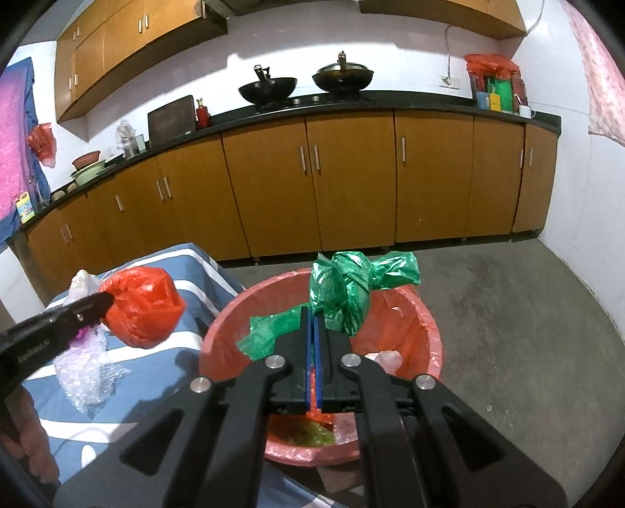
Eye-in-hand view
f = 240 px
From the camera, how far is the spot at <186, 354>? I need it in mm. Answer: 256mm
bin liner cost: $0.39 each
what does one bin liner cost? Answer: One bin liner costs $0.39.
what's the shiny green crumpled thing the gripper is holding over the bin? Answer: It's a green plastic bag.
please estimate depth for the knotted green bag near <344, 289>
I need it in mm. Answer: 135mm
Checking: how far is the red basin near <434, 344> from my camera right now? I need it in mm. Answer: 222mm
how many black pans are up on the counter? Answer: two pans
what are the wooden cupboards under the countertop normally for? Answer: They're for storing kitchen items like cookware and dishes.
